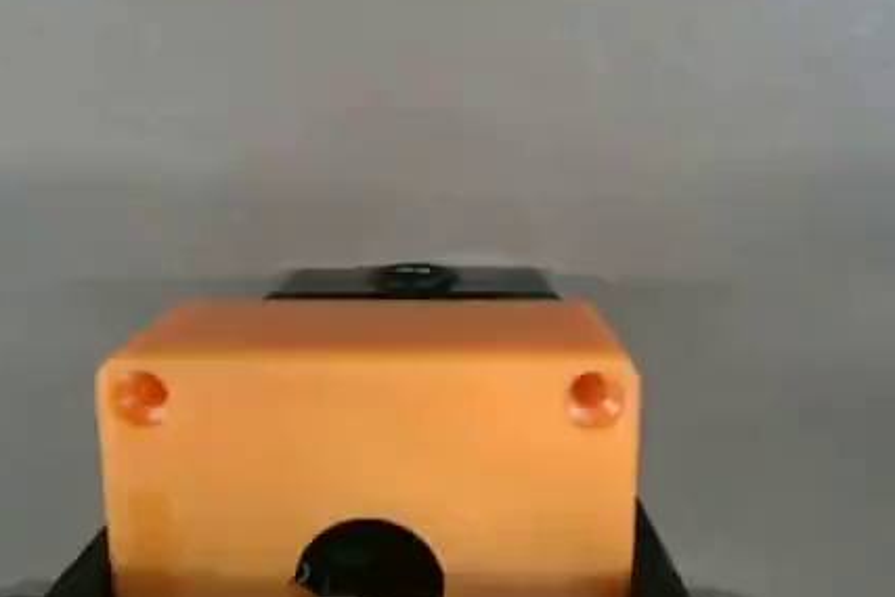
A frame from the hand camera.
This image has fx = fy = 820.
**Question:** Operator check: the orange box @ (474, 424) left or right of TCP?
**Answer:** right

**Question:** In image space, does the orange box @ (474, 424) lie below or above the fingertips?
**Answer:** above

